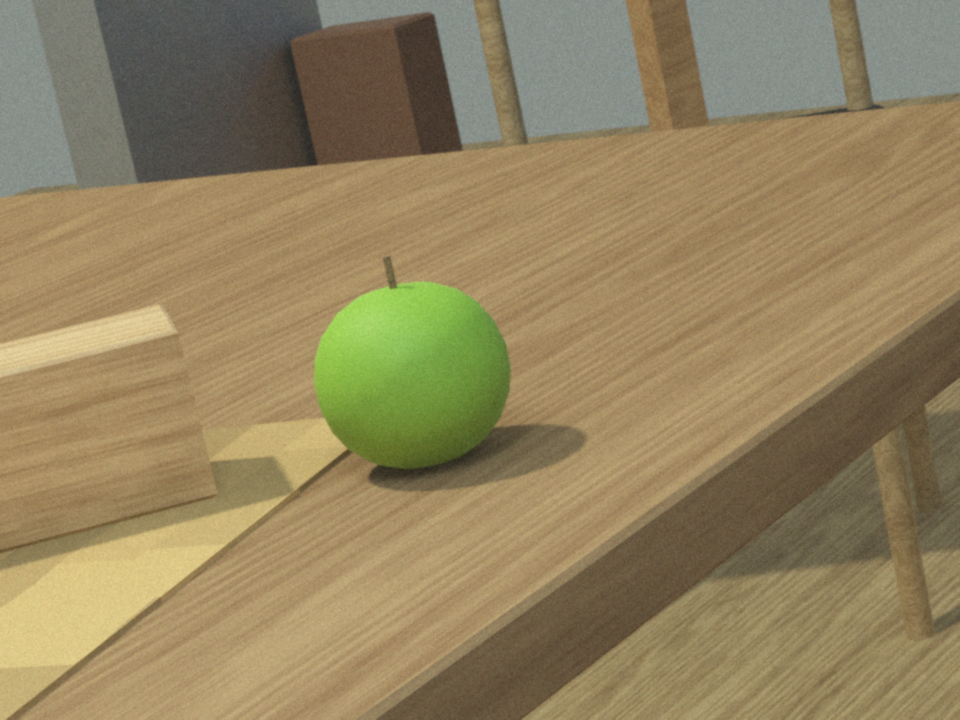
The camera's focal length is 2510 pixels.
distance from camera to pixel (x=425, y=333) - 75.3 cm
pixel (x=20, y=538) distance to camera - 77.9 cm
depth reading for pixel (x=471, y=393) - 75.7 cm
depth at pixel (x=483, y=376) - 76.0 cm
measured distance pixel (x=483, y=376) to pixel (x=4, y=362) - 15.1 cm
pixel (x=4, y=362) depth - 78.2 cm
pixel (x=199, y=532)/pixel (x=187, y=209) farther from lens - pixel (x=187, y=209)
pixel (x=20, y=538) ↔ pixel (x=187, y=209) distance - 63.3 cm
